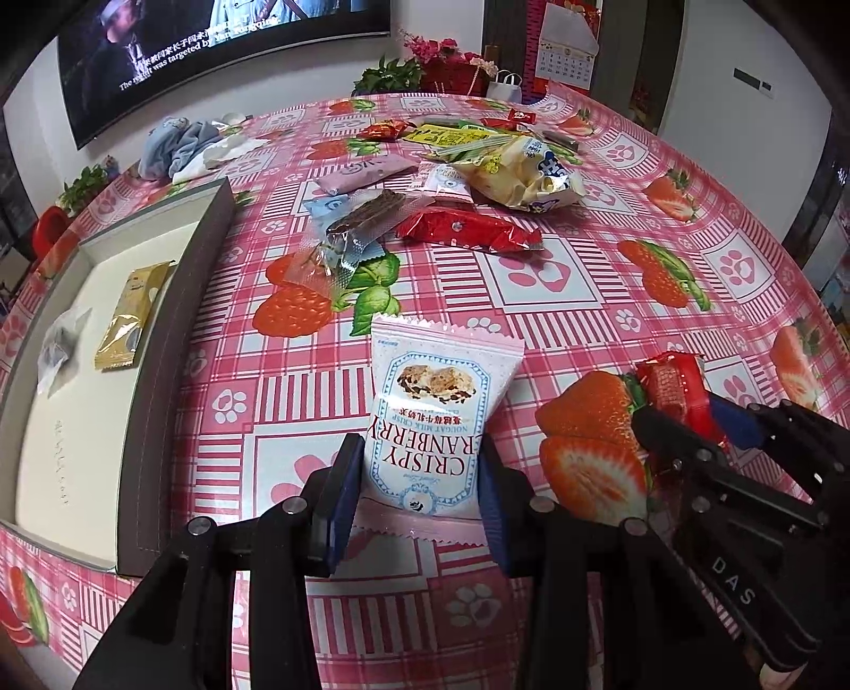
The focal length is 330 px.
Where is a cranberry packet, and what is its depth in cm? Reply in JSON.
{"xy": [436, 420], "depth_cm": 10.7}
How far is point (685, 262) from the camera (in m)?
0.212
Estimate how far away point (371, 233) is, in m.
0.170
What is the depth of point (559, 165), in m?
0.202
